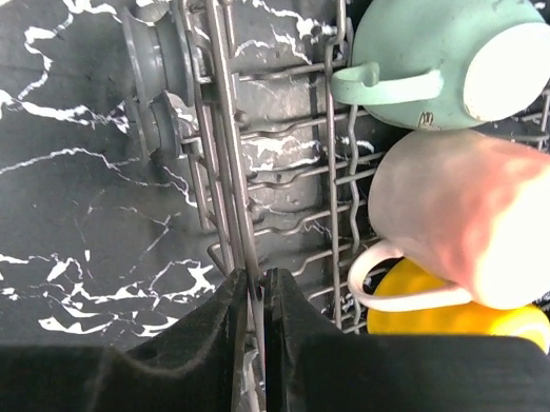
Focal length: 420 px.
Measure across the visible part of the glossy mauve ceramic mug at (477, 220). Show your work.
Real size ~ 8.9 cm
Endpoints: (456, 303), (498, 139)
Size in the image = sqrt((498 - 456)**2 + (303 - 139)**2) = 169 px
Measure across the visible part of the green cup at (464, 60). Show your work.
Real size ~ 9.3 cm
Endpoints: (363, 16), (539, 93)
Size in the image = sqrt((539 - 363)**2 + (93 - 16)**2) = 192 px
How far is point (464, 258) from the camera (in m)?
0.200
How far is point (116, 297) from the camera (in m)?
0.234
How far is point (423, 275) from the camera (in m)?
0.255
